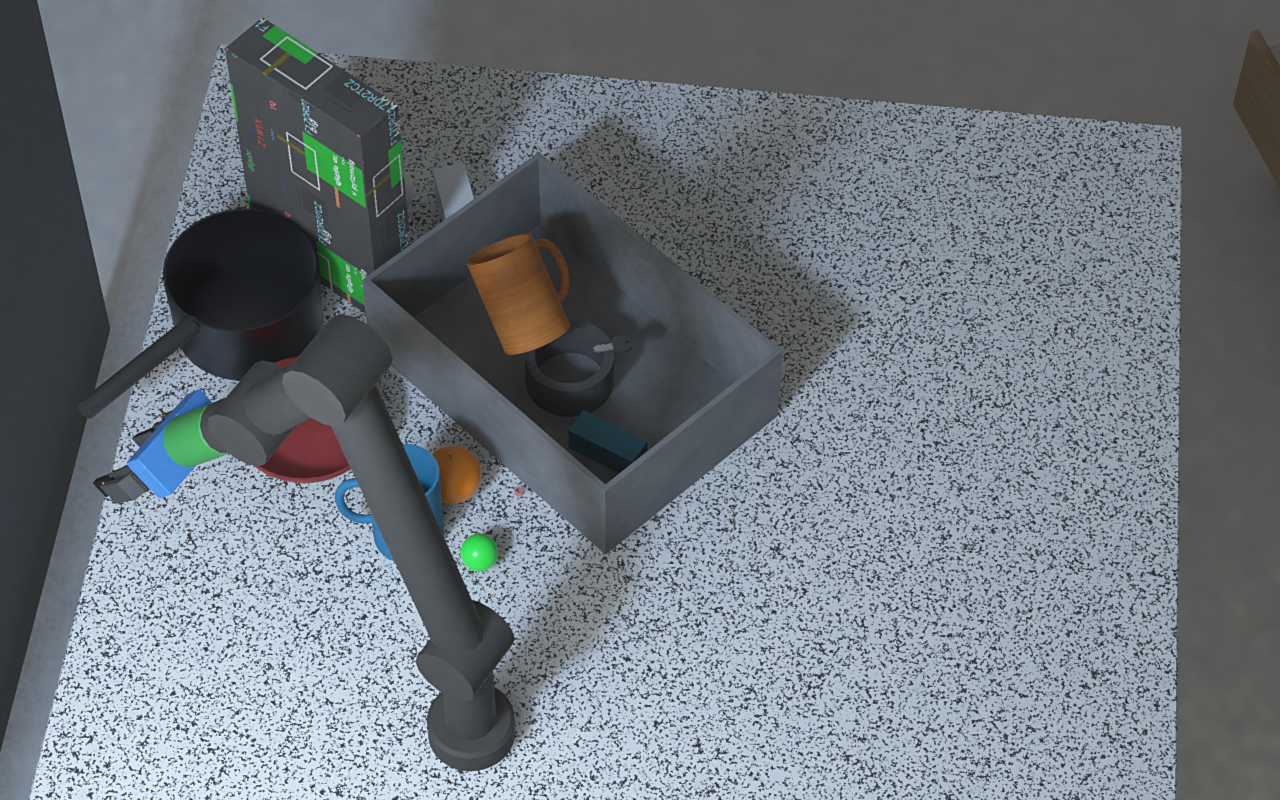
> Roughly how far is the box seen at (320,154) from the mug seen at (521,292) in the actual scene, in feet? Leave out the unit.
0.8
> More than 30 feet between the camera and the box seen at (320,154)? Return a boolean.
False
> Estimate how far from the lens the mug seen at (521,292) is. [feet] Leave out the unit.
10.8
